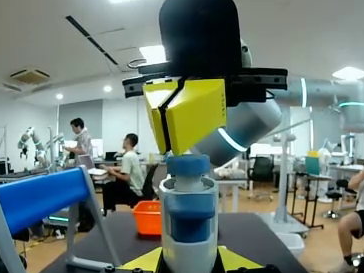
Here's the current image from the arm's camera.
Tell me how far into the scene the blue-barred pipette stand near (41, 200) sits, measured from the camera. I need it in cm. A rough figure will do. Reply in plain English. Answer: The estimated depth of the blue-barred pipette stand near (41, 200) from the camera is 28 centimeters.
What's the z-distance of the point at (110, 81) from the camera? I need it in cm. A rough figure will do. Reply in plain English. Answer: From the viewpoint of this photo, the point at (110, 81) is 435 centimeters away.
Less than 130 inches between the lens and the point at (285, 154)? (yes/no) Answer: Yes.
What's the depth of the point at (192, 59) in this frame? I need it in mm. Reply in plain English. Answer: The point at (192, 59) lies at roughly 173 millimeters from the camera.
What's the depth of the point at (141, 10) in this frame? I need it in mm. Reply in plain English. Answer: The depth of the point at (141, 10) is 2127 millimeters.
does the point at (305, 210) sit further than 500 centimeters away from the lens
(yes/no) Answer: No.
